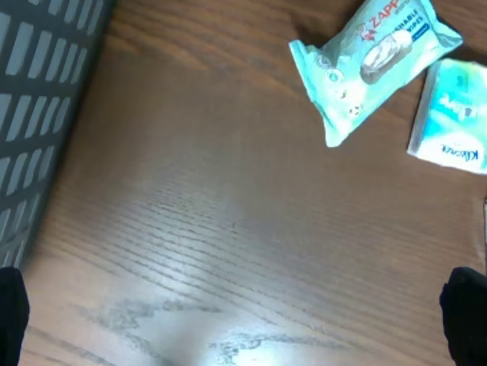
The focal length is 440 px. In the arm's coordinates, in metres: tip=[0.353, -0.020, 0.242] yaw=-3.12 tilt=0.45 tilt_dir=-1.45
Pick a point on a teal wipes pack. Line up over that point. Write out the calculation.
Teal wipes pack: pixel (394, 39)
Going straight down, the gripper lands at: (243, 179)
Error right in the image ≈ 0.103 m
Error up in the image ≈ 0.102 m
Image right, in the arm's axes = (cos(yaw), sin(yaw)) = (cos(-3.12), sin(-3.12)) = (-1.000, -0.022)
Image up, in the arm's axes = (-sin(yaw), cos(yaw)) = (0.022, -1.000)
Move = error right × image right + error up × image up = 0.103 × (-1.000, -0.022) + 0.102 × (0.022, -1.000) = (-0.101, -0.104) m
Goal = tip + move = (0.353, -0.020) + (-0.101, -0.104) = (0.252, -0.124) m
Distance to move = √((-0.101)² + (-0.104)²) = 0.145 m
Lined up to begin with (within 0.02 m)? 0.145 ≥ 0.02, so no
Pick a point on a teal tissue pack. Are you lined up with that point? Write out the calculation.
Teal tissue pack: pixel (468, 87)
Going straight down, the gripper lands at: (243, 179)
Error right in the image ≈ 0.159 m
Error up in the image ≈ 0.070 m
Image right, in the arm's axes = (cos(yaw), sin(yaw)) = (cos(-3.12), sin(-3.12)) = (-1.000, -0.022)
Image up, in the arm's axes = (-sin(yaw), cos(yaw)) = (0.022, -1.000)
Move = error right × image right + error up × image up = 0.159 × (-1.000, -0.022) + 0.070 × (0.022, -1.000) = (-0.157, -0.073) m
Goal = tip + move = (0.353, -0.020) + (-0.157, -0.073) = (0.196, -0.093) m
Distance to move = √((-0.157)² + (-0.073)²) = 0.173 m
Lined up (within 0.02 m)? 0.173 ≥ 0.02, so no
